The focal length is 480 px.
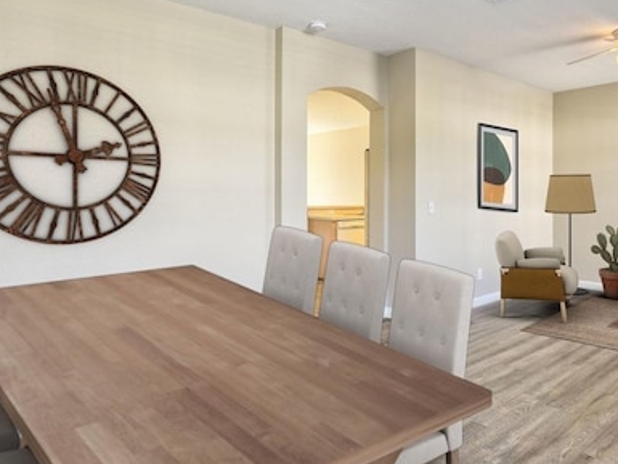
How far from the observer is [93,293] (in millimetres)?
2273

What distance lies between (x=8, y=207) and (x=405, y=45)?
11.1ft

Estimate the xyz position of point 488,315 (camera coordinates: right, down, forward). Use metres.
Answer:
(1.86, 0.85, 4.80)

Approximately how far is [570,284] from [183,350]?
13.9 ft

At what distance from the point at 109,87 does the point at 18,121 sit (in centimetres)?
58

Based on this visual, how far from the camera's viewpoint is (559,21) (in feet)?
11.6

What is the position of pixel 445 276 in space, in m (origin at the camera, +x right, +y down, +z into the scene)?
(0.50, 0.16, 1.69)

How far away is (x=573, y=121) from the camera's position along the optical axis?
603 centimetres

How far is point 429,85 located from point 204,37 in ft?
7.17

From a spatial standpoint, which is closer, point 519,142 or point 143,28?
point 143,28

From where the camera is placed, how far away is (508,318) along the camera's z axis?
4.65 meters

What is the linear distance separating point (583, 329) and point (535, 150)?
2.74m

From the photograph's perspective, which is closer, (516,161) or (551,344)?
(551,344)

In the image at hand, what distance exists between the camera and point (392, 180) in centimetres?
483

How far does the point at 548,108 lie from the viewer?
6.16m

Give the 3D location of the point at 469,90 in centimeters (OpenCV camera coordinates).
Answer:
(178, -156, 501)

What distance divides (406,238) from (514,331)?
4.28 feet

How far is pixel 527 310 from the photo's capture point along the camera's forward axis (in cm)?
492

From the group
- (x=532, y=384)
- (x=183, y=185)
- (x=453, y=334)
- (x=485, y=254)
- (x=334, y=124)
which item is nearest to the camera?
(x=453, y=334)

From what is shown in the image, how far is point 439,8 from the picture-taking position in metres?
3.41

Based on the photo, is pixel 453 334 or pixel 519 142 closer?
pixel 453 334

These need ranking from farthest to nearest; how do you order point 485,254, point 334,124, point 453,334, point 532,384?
point 334,124 → point 485,254 → point 532,384 → point 453,334

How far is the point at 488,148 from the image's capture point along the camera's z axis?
17.3ft
